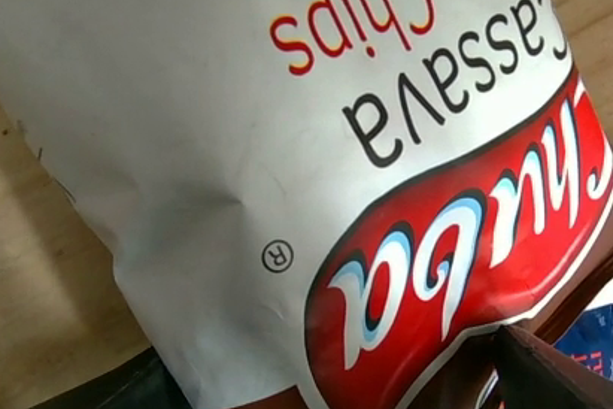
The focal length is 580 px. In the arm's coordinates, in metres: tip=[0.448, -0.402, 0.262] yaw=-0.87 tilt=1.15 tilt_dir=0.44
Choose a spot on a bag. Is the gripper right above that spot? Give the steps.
Bag: pixel (313, 114)
Spot straight below the gripper: (360, 333)
Error right in the image ≈ -0.036 m
Error up in the image ≈ 0.032 m
Image right, in the arm's axes = (cos(yaw), sin(yaw)) = (cos(-0.87), sin(-0.87)) = (0.645, -0.764)
Image up, in the arm's axes = (-sin(yaw), cos(yaw)) = (0.764, 0.645)
Move = error right × image right + error up × image up = -0.036 × (0.645, -0.764) + 0.032 × (0.764, 0.645) = (0.001, 0.048) m
Target = tip + move = (0.448, -0.402) + (0.001, 0.048) = (0.449, -0.354) m
Length of the move = √(0.001² + 0.048²) = 0.048 m
Lined up (within 0.02 m)? 0.048 ≥ 0.02, so no
